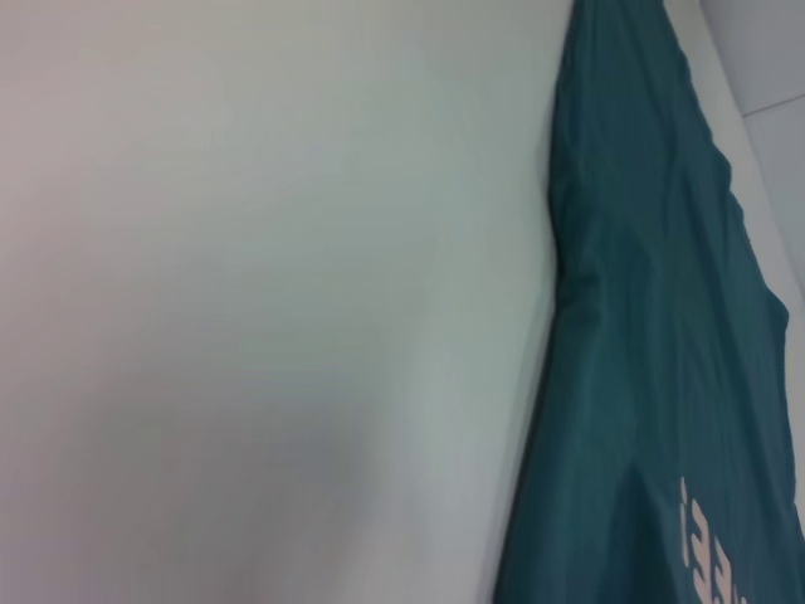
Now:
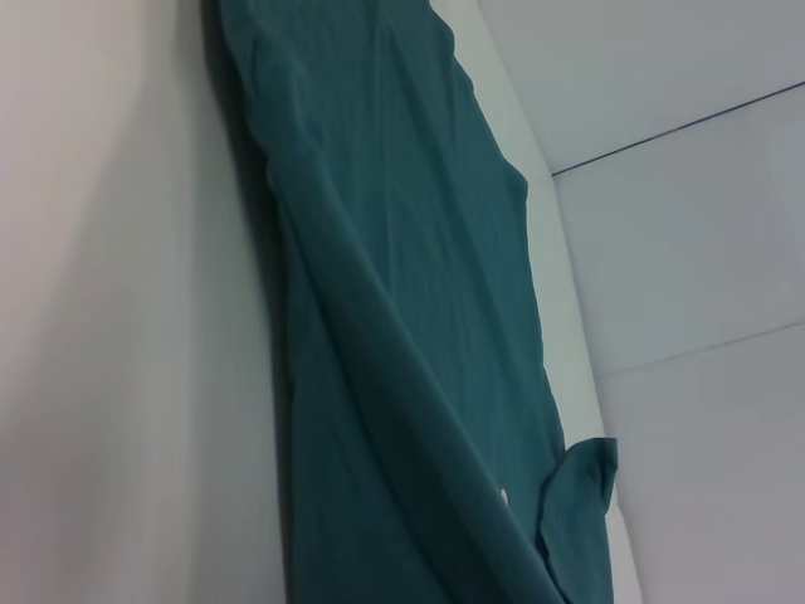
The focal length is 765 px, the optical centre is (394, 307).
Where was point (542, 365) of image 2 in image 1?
[793, 502]
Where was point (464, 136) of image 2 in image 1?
[735, 263]
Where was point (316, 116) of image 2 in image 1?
[633, 242]
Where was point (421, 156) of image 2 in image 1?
[702, 280]
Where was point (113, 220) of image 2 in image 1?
[522, 320]
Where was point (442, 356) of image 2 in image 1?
[715, 474]
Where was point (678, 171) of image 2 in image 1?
out of view
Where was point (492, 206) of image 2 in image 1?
[755, 334]
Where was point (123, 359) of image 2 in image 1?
[525, 428]
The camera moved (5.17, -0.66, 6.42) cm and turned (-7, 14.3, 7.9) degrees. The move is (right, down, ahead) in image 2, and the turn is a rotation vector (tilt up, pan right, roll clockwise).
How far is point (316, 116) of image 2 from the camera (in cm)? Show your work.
Match in image 1: (633, 242)
Lens distortion: small
With the camera's turn undone = (633, 242) rotated by (7, -14.3, -7.9) degrees = (421, 132)
Shift in x = 421 - 316 = 105 px
Pixels from centre = 421 - 394 = 27 px
Depth = (focal length * move right - pixels from centre * move ahead) / shift = (765 * 5.17 - 27 * 6.42) / 105 = (3955.05 - 173.34) / 105 = 3781.71 / 105 = 36.0 cm
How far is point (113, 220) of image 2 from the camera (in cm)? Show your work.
Match in image 1: (522, 320)
Lens distortion: small
With the camera's turn undone = (522, 320) rotated by (7, -14.3, -7.9) degrees = (324, 222)
Shift in x = 324 - 113 = 211 px
Pixels from centre = 324 - 394 = -70 px
Depth = (focal length * move right - pixels from centre * move ahead) / shift = (765 * 5.17 - (-70) * 6.42) / 211 = (3955.05 - (-449.4)) / 211 = 4404.45 / 211 = 20.9 cm
